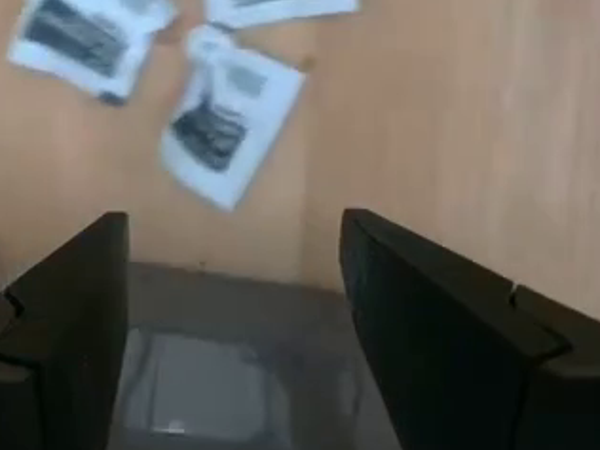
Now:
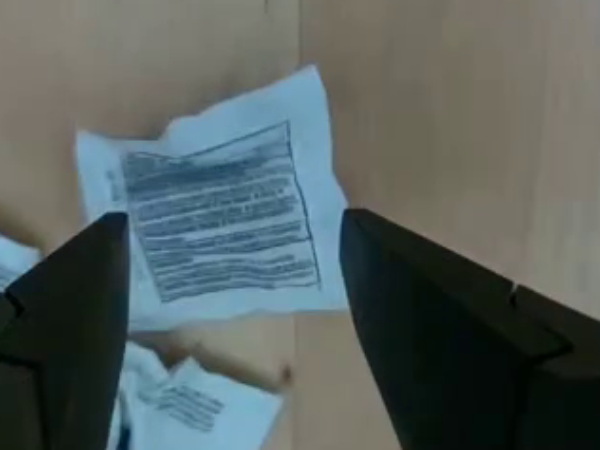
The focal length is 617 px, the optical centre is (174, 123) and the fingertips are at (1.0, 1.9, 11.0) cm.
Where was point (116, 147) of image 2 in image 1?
out of view
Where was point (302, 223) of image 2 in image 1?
out of view
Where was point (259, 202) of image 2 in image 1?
out of view
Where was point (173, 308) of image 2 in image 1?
[241, 13]
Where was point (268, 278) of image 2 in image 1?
out of view
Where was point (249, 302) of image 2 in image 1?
[288, 10]
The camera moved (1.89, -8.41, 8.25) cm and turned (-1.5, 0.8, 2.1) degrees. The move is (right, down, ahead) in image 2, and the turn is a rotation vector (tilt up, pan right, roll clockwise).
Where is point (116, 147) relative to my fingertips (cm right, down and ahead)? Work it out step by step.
Same point in image 1: out of view, so can't triangulate
Depth by eye ≈ 12.3 cm
Right of the camera = (x - centre x) · depth / focal length = (116 - 174) · 12.3 / 617 = -1.2 cm
Down from the camera = (y - centre y) · depth / focal length = (147 - 123) · 12.3 / 617 = 0.5 cm
From the fingertips = (right, down, depth) - fingertips = (-1.2, 0.5, 12.3) - (1.0, 1.9, 11.0) = (-2.2, -1.4, 1.3) cm
If I closed now, would that point be between the fingertips? no
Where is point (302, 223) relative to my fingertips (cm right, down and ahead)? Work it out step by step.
Same point in image 1: out of view, so can't triangulate
Depth by eye ≈ 12.3 cm
Right of the camera = (x - centre x) · depth / focal length = (302 - 174) · 12.3 / 617 = 2.6 cm
Down from the camera = (y - centre y) · depth / focal length = (223 - 123) · 12.3 / 617 = 2.0 cm
From the fingertips = (right, down, depth) - fingertips = (2.6, 2.0, 12.3) - (1.0, 1.9, 11.0) = (1.6, 0.1, 1.3) cm
If I closed now, would that point be between the fingertips? maybe
